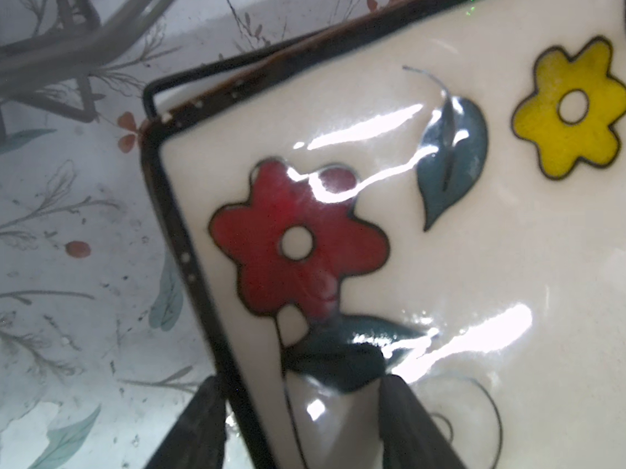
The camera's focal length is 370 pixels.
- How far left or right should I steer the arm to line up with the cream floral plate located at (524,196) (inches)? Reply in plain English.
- The side-to-side move that centers the gripper on the cream floral plate is 2.4 in to the right.
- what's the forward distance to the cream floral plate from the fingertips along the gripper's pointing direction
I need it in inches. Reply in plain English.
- Projected onto the approach axis, the distance from the fingertips to the cream floral plate comes to 1.0 in.
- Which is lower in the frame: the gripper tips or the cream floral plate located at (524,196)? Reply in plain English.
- In the frame, the gripper tips appear lower than the cream floral plate located at (524,196).
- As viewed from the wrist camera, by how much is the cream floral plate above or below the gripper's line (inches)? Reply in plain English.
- To line the gripper up with the cream floral plate in its own frame, it must move 1.6 in up.
